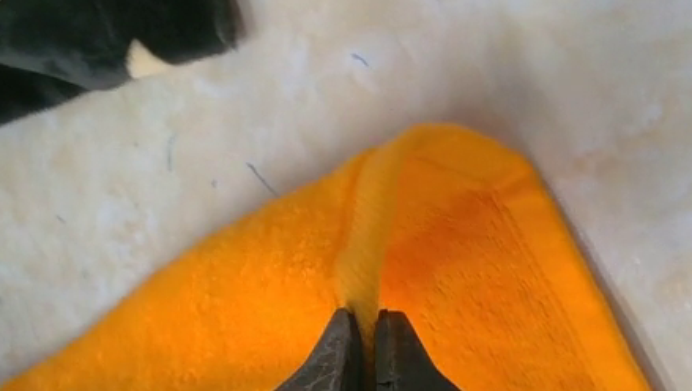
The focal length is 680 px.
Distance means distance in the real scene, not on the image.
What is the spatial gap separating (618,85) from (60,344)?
338 millimetres

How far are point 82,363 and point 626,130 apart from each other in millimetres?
296

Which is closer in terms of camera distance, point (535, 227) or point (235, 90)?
point (535, 227)

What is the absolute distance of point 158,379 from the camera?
31.4cm

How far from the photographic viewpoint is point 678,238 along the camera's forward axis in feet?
0.58

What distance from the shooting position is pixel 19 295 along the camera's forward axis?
0.41 meters

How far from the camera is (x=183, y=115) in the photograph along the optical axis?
0.936 ft

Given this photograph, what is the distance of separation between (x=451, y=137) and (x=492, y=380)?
3.06 inches

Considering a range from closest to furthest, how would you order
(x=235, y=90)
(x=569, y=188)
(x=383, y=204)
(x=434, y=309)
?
(x=383, y=204)
(x=569, y=188)
(x=434, y=309)
(x=235, y=90)

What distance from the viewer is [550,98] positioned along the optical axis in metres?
0.19

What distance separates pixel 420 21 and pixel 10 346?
0.35 metres

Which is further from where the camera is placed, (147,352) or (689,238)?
(147,352)

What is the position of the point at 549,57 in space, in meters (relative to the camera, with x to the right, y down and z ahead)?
(0.057, -0.038, 0.187)

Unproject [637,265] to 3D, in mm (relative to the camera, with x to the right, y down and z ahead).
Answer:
(82, 20, 184)

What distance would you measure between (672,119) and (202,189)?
18.6cm

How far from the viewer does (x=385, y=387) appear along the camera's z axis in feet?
0.32

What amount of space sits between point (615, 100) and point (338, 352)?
0.11 metres

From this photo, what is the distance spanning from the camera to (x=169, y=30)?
0.24 m

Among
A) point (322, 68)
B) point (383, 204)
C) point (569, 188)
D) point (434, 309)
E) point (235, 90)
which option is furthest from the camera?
point (235, 90)

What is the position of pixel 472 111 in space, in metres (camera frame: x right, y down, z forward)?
(0.038, -0.025, 0.205)

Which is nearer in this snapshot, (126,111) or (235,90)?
(235,90)

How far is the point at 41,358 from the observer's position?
41.1 cm

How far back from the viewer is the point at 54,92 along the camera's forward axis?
28.8 cm
